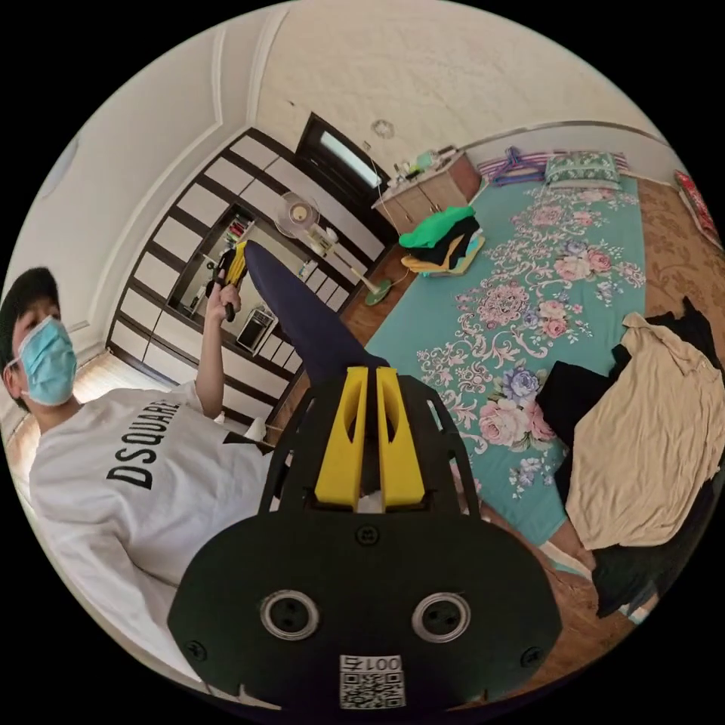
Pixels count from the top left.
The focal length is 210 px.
Is the spot at pixel (476, 300) at a shallower depth than the spot at pixel (188, 327)? Write 1 for yes and 0 for no.
1
Is the spot at pixel (334, 181) farther from the camera than the spot at pixel (417, 401)? Write 1 for yes and 0 for no.
1
Which lies at a shorter distance from the camera: the spot at pixel (343, 313) or the spot at pixel (522, 295)?
the spot at pixel (522, 295)
Please verify whether the lens is less than 1.3 m from the spot at pixel (342, 201). Write 1 for yes and 0 for no.
0
